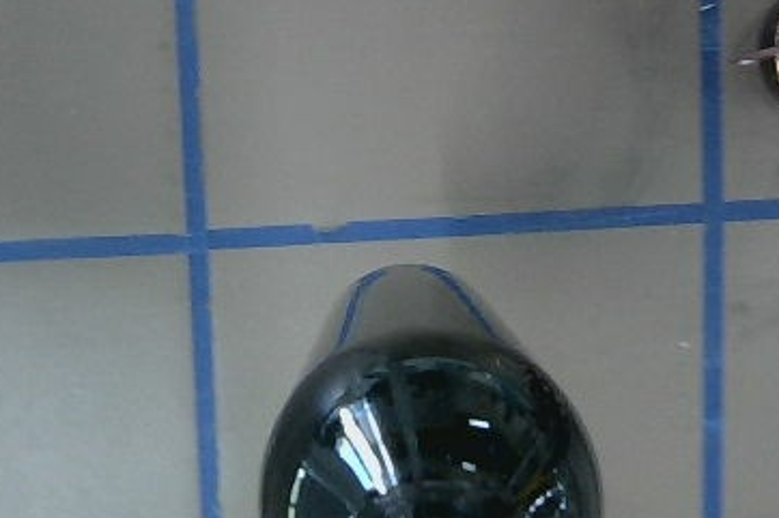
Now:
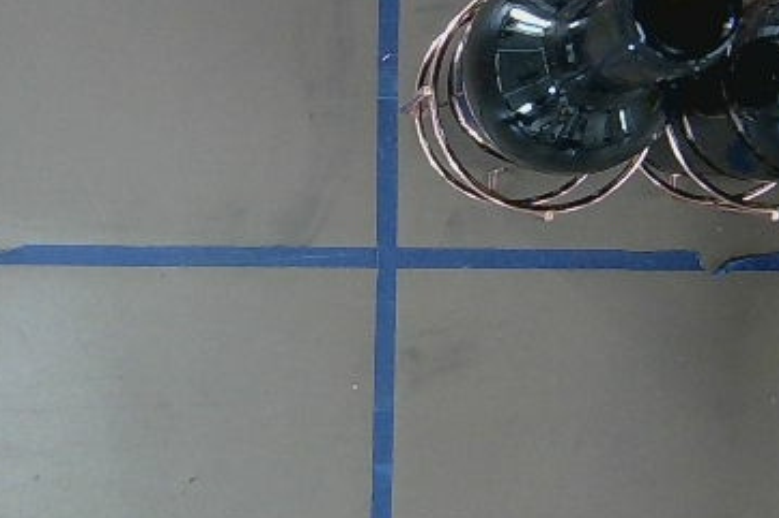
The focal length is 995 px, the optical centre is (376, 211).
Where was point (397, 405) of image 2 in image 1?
[727, 361]
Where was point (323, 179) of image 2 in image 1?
[647, 137]
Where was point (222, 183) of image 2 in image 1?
[545, 148]
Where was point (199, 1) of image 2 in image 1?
out of view
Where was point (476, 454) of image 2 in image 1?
out of view
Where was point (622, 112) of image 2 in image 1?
out of view
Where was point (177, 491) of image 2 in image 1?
hidden
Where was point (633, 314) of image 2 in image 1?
out of view
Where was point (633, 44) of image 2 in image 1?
out of view
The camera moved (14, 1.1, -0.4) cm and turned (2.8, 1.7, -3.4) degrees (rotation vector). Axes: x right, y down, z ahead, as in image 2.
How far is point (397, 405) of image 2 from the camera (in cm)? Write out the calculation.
Same point in image 1: (727, 361)
Lens distortion: small
With the camera's turn undone = (727, 361) rotated by (-2.8, -1.7, 3.4) degrees = (686, 429)
Shift in x = 686 − 397 = 289 px
Pixels from centre = 686 − 376 = 310 px
Depth = (focal length × move right − pixels from centre × move ahead) ÷ shift = (995 × 14 − 310 × (-0.4)) ÷ 289 = (13930 − (-124)) ÷ 289 = 14054 ÷ 289 = 48.6 cm
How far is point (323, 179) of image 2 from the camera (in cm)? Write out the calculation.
Same point in image 1: (647, 137)
Lens distortion: small
With the camera's turn undone = (647, 137) rotated by (-2.8, -1.7, 3.4) degrees = (617, 201)
Shift in x = 617 − 323 = 294 px
Pixels from centre = 617 − 376 = 241 px
Depth = (focal length × move right − pixels from centre × move ahead) ÷ shift = (995 × 14 − 241 × (-0.4)) ÷ 294 = (13930 − (-96.4)) ÷ 294 = 14026.4 ÷ 294 = 47.7 cm
